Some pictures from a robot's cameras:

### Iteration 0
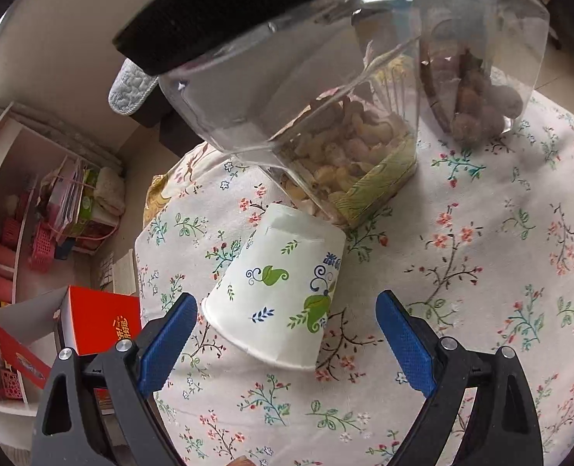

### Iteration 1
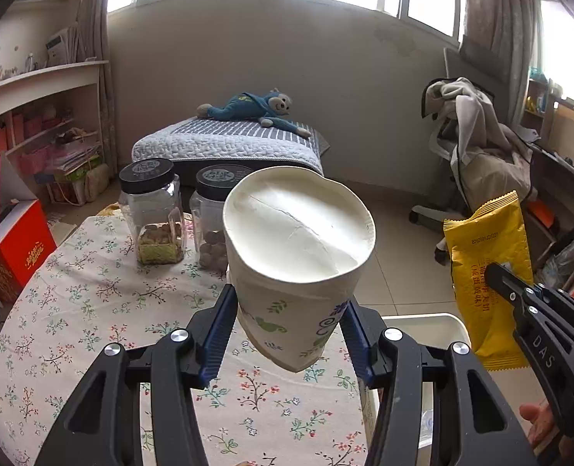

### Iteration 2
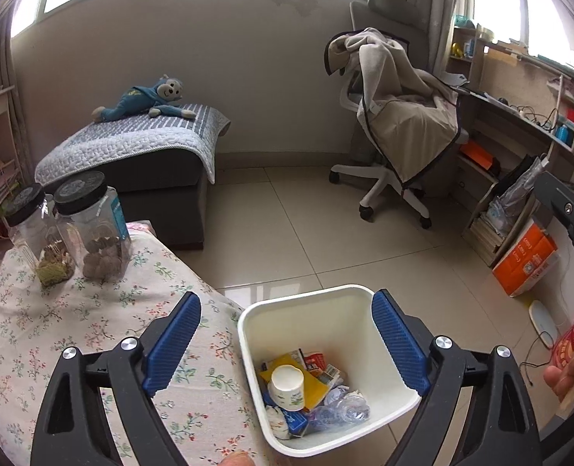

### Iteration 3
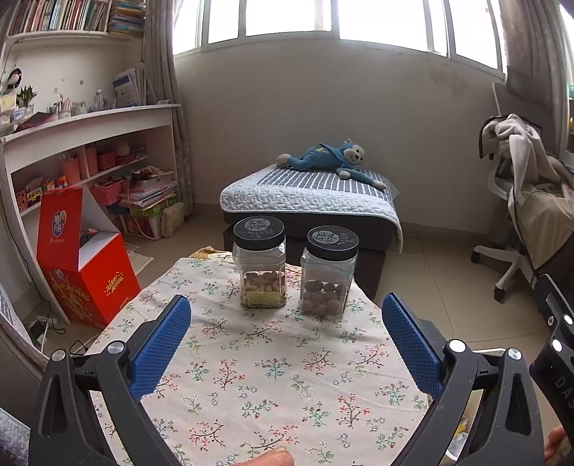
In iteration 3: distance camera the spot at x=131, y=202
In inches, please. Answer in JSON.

{"estimate_in": 42}

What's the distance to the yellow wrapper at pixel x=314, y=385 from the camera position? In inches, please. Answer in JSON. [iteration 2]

{"estimate_in": 15}

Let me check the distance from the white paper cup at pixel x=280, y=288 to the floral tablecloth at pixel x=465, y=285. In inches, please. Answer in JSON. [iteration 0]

{"estimate_in": 5}

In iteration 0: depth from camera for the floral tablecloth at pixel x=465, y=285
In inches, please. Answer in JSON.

{"estimate_in": 5}

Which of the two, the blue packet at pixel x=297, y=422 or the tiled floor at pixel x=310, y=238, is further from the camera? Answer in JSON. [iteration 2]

{"estimate": "tiled floor"}

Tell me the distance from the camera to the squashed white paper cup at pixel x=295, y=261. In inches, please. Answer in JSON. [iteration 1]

{"estimate_in": 3}

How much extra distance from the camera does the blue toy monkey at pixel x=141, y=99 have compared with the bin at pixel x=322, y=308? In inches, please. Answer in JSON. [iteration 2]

{"estimate_in": 10}

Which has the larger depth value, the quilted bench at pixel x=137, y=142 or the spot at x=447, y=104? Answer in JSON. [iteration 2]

{"estimate": "spot at x=447, y=104"}

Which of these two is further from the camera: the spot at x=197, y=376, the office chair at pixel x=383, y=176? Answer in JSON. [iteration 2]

{"estimate": "office chair at pixel x=383, y=176"}

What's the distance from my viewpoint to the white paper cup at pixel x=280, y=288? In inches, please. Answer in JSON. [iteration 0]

{"estimate_in": 5}

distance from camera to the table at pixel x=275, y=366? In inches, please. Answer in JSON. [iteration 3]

{"estimate_in": 14}

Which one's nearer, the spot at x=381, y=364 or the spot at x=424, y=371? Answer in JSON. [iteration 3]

{"estimate": "spot at x=424, y=371"}

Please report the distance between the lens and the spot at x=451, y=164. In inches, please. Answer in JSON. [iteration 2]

{"estimate_in": 46}

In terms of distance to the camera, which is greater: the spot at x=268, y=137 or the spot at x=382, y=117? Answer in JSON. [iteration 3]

{"estimate": "spot at x=268, y=137"}

